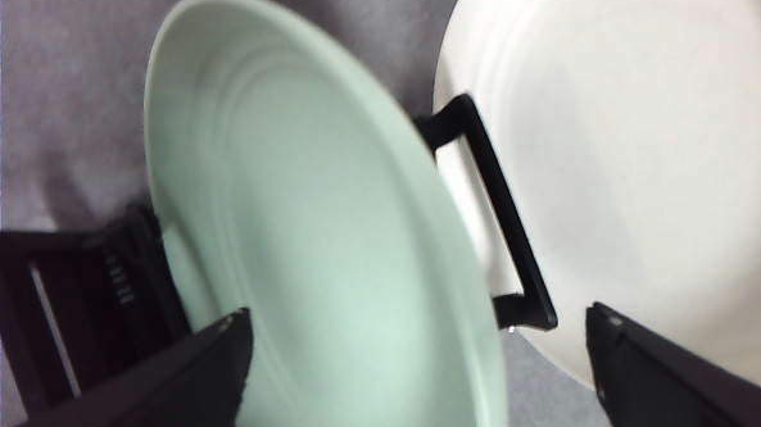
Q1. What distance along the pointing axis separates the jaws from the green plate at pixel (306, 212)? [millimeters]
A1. 76 millimeters

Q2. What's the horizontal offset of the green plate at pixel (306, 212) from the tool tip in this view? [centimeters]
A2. 4.0 centimeters to the left

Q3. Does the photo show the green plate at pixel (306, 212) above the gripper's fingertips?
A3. yes

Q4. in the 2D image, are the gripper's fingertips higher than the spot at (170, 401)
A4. yes

